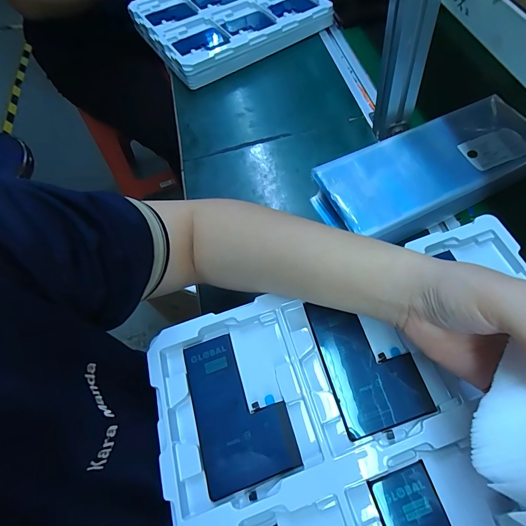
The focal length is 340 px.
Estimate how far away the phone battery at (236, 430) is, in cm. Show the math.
Endpoints: (214, 338), (256, 486)
True span ~ 11.5 cm
Apparent span = sqrt((256 - 214)**2 + (486 - 338)**2) = 154 px
Distance from the camera = focal length * true span / apparent span = 340 * 11.5 / 154 = 25.4 cm
